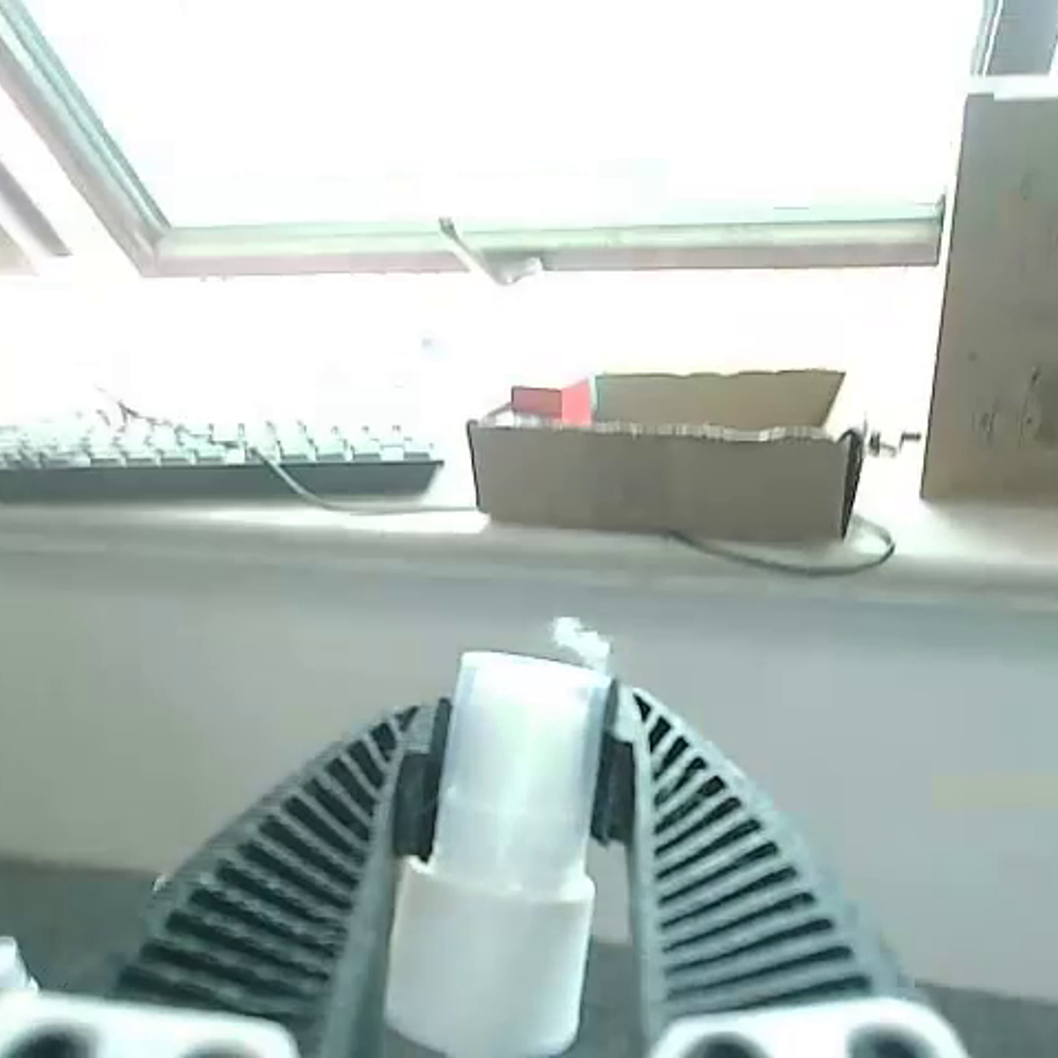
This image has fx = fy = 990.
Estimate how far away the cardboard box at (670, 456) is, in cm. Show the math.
Physical size ≈ 19.0 cm
Opposite edges: (472, 456), (860, 456)
Apparent size = 860 − 472 = 388 px
Depth = focal length × physical size / apparent size = 990 × 19.0 / 388 = 48.5 cm
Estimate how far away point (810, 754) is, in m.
0.52
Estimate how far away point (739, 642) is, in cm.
51.1
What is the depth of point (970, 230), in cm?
45.4
